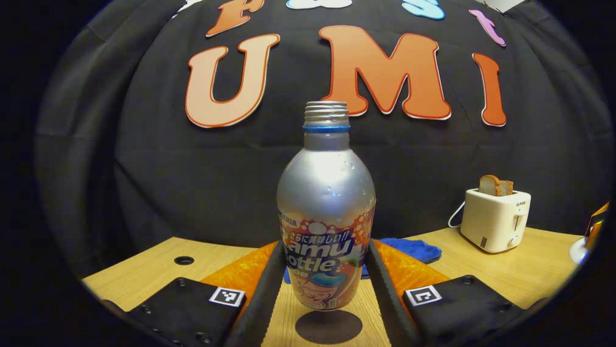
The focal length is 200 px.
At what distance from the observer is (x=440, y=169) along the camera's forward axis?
1.447ft

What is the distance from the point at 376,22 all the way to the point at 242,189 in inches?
26.71

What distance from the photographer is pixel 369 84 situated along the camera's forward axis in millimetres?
395

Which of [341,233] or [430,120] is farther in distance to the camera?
[430,120]

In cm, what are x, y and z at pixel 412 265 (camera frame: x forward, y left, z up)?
(9.1, -6.0, -6.4)

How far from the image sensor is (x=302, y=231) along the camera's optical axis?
0.10 metres

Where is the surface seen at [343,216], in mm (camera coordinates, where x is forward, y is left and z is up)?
(94, -17, -25)

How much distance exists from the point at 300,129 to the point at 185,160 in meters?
0.32

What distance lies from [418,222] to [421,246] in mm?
127

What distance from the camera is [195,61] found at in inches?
17.72

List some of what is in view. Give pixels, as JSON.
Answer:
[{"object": "round dark coaster", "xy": [328, 326]}, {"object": "silver water bottle", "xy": [326, 205]}]

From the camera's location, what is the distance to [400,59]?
1.260 feet

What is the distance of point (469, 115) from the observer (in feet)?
1.37

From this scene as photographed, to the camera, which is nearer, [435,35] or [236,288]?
[236,288]

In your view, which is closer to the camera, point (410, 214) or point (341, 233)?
point (341, 233)

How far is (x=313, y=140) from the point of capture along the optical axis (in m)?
0.10

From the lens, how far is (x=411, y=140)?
41.7cm

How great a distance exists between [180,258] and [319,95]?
0.58 meters
